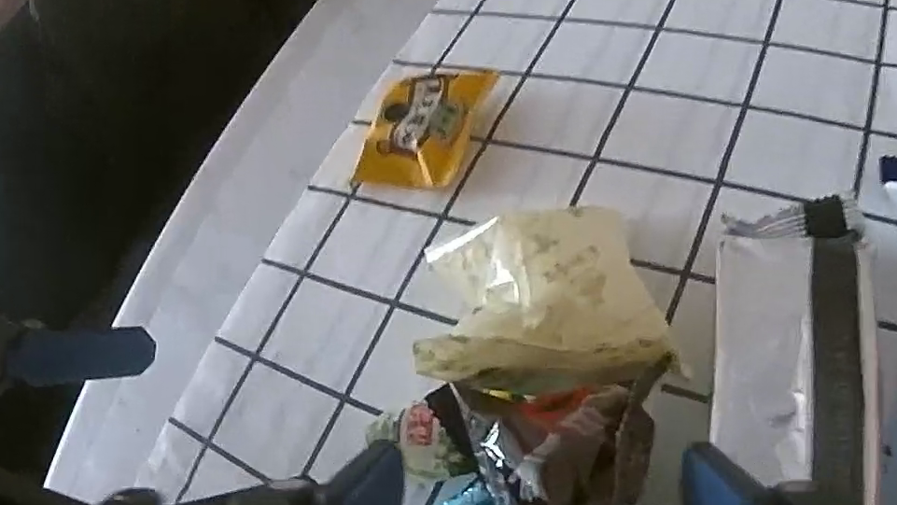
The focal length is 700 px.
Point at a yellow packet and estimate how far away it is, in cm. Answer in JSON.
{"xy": [424, 123], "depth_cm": 25.6}
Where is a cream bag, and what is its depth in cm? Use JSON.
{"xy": [548, 283], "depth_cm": 17.4}
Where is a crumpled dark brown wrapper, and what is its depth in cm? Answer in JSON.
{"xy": [567, 469], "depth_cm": 13.7}
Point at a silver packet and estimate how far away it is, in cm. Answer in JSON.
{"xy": [773, 366], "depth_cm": 17.5}
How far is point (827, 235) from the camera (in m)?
0.202
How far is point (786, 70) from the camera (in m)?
0.253
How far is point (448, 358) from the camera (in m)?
0.173
